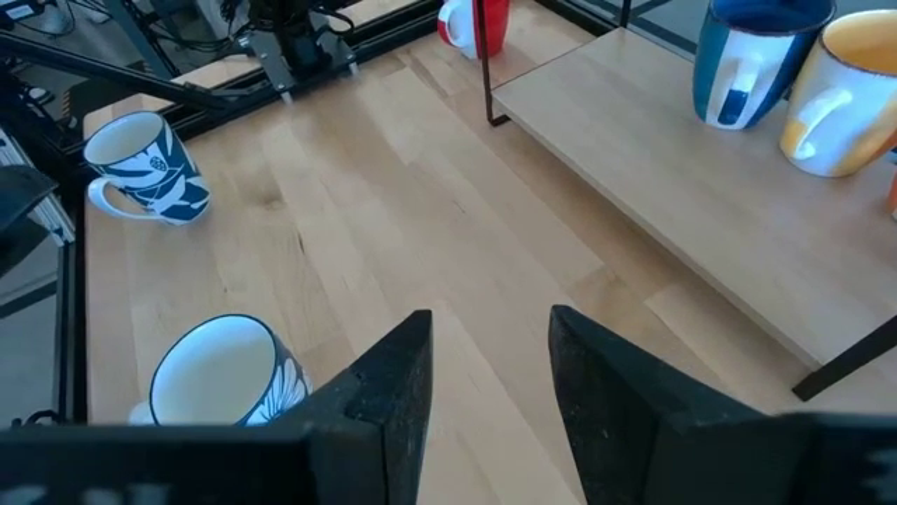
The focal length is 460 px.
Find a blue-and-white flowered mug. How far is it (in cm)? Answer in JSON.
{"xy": [229, 378], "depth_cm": 29.7}
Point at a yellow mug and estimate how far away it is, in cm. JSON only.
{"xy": [838, 135], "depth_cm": 33.7}
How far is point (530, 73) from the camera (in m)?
0.526
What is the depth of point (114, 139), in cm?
47.0
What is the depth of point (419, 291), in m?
0.429
